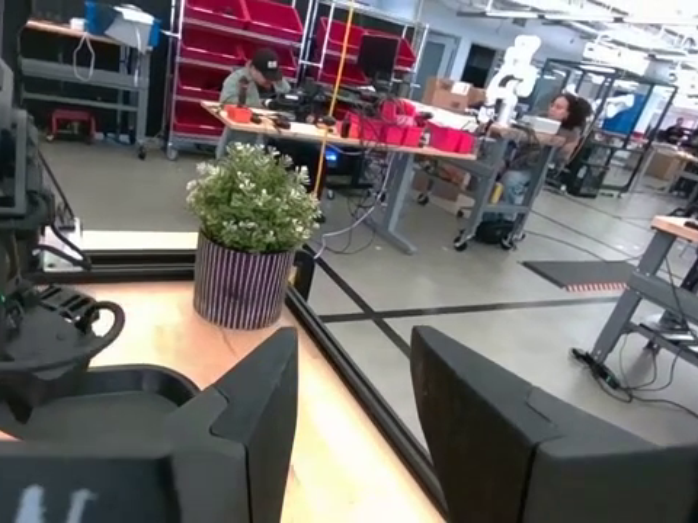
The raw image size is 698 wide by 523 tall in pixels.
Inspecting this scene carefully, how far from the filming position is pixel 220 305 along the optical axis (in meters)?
0.599

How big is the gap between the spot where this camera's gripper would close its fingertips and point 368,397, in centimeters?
44.2

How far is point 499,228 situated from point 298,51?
7.458 feet

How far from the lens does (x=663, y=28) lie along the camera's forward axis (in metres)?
4.661

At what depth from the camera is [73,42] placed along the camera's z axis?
11.483ft

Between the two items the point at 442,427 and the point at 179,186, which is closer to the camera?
the point at 442,427

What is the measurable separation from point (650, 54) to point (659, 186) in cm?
128.4

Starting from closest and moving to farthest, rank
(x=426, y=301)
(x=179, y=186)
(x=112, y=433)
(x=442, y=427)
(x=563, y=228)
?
(x=442, y=427) < (x=112, y=433) < (x=426, y=301) < (x=179, y=186) < (x=563, y=228)

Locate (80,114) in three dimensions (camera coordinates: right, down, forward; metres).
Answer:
(-2.284, -1.257, 3.782)

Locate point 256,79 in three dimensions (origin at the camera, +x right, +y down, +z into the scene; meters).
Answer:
(-0.552, -1.082, 2.740)

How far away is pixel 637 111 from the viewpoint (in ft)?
16.051

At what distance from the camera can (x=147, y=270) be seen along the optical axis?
26.08 inches

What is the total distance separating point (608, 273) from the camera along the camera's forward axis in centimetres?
379.0

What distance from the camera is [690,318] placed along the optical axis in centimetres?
222.3

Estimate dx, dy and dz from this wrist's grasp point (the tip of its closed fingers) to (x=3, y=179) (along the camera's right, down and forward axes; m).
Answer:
(-0.196, -0.065, 0.138)

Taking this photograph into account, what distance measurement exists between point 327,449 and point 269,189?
0.966 feet

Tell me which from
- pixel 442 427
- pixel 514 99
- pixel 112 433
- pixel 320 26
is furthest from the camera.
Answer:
pixel 320 26

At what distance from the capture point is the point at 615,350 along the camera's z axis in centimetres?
268.7

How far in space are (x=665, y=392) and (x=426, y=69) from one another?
366.3 centimetres

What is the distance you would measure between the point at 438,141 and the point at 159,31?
7.857ft

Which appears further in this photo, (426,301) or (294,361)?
(426,301)

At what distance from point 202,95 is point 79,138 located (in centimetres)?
115.2

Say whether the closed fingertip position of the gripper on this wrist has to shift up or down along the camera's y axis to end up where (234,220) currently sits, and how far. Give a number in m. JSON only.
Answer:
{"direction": "up", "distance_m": 0.068}

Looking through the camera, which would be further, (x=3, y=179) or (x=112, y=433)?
(x=112, y=433)

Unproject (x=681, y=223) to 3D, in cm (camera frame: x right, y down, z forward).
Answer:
(142.6, -16.6, 214.0)

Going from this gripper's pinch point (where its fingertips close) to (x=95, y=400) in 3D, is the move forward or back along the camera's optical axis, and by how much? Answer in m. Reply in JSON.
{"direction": "forward", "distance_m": 0.334}

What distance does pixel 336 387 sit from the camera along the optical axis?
556 mm
